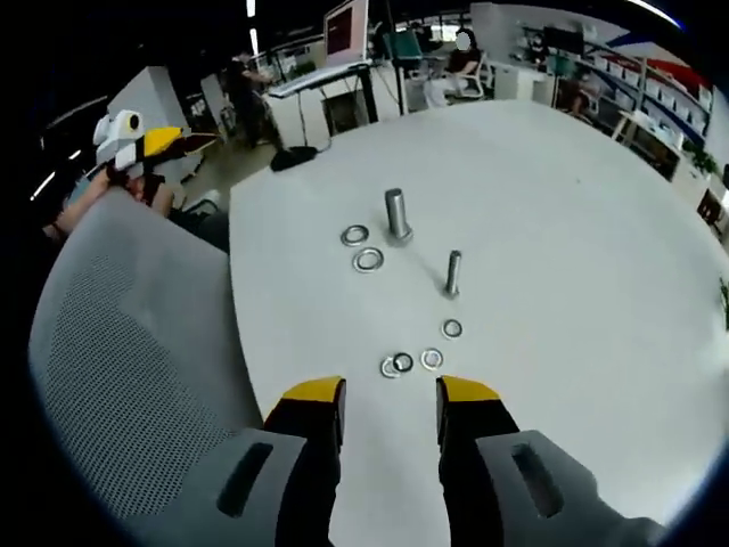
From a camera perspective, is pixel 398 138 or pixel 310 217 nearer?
pixel 310 217

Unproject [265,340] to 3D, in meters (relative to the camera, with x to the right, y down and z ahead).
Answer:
(-0.122, 0.073, 0.230)

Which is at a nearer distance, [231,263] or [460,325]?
[460,325]

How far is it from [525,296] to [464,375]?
10.4 centimetres

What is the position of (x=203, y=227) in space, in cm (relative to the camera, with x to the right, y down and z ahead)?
(-67.7, -17.3, 73.0)

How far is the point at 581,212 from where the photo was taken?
268mm

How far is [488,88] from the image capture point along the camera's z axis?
2.364 m

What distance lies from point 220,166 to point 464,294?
4.384 meters

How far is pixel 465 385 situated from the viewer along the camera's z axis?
9.0 centimetres

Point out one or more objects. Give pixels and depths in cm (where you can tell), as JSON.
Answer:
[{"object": "thinner stud", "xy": [452, 274], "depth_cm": 19.8}, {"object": "white table", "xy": [592, 227]}, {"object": "thick threaded stud", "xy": [396, 215], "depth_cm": 24.8}]

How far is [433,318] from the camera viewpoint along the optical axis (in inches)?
8.58

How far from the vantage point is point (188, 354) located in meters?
0.184

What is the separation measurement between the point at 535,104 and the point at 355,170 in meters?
0.906

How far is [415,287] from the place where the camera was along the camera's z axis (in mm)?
241

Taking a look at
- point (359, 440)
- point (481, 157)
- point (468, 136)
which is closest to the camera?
point (359, 440)

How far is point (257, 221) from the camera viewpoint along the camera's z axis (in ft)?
1.202

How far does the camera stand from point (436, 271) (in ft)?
0.816

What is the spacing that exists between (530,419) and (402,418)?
11.0cm
